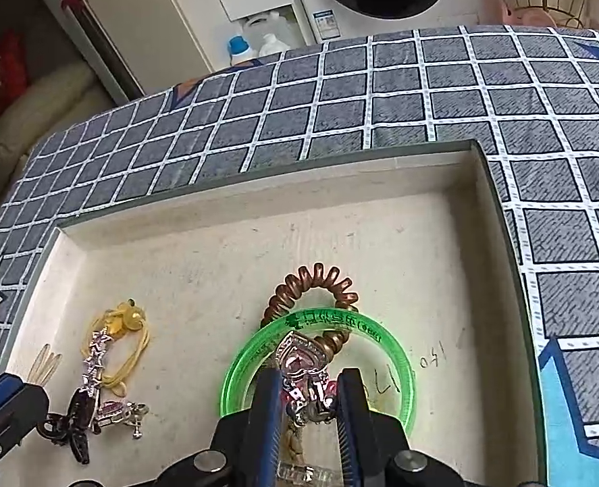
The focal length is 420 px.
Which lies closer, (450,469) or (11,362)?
(450,469)

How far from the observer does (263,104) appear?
33.7 centimetres

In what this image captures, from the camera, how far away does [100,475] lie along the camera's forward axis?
0.177 metres

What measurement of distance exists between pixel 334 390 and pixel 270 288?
0.314ft

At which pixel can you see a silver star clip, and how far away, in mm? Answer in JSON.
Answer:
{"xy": [96, 357], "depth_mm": 209}

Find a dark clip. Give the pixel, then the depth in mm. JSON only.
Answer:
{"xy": [74, 417], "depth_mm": 187}

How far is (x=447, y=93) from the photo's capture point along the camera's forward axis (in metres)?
0.272

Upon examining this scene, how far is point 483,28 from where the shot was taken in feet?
1.016

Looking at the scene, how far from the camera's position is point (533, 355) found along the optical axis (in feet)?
0.396

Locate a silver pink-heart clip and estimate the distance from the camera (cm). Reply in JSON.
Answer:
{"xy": [300, 366], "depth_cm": 13.0}

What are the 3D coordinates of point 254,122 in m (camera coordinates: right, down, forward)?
(-0.036, -0.097, 0.323)

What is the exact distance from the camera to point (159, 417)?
0.614 ft

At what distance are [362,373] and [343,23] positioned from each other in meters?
1.307

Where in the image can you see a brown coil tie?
(307, 282)

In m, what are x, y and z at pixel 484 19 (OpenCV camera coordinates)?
(0.580, -0.728, 1.093)

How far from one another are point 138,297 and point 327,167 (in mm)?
138

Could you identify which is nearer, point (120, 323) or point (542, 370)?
point (542, 370)

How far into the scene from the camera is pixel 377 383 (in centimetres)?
16.5

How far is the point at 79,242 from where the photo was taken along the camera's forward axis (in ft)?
0.928

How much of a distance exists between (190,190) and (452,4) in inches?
48.43

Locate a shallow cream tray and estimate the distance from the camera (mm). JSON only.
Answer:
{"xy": [250, 250], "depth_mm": 234}

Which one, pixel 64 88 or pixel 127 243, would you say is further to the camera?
pixel 64 88
